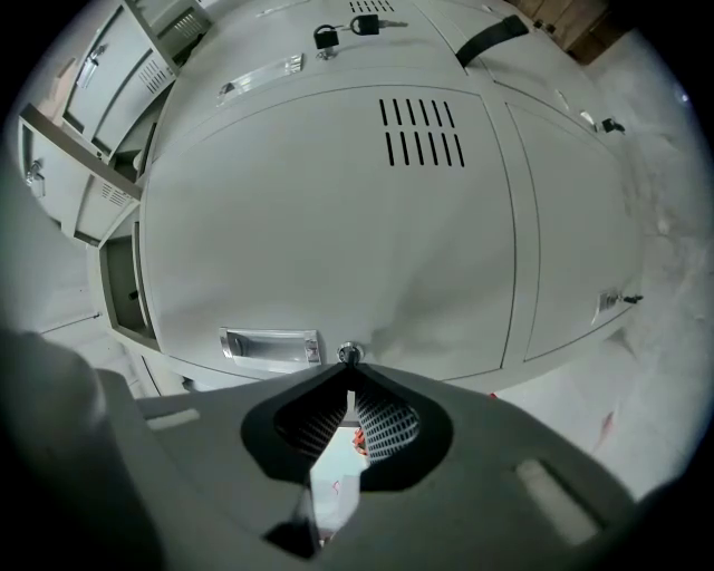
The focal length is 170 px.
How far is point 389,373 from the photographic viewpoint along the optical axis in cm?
9.3

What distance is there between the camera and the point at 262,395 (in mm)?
61

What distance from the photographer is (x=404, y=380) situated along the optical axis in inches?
3.18

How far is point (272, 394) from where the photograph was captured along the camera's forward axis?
0.06 metres

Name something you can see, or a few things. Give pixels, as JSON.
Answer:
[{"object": "grey locker door", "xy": [336, 211]}]

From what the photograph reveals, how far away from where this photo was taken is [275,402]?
0.06 meters

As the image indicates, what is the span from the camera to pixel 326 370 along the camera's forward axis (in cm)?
9.5
